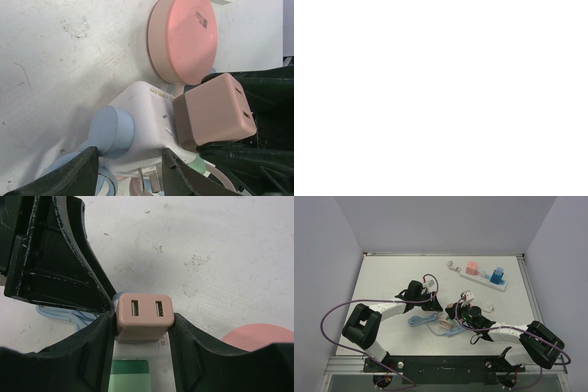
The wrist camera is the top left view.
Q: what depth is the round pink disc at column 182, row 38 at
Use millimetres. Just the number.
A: 230
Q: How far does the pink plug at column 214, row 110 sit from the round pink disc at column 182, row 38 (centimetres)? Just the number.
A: 12.3
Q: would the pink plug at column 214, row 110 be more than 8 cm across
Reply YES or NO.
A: NO
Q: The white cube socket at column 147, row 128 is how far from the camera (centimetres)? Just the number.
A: 14.5
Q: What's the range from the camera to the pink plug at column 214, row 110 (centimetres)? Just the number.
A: 13.8
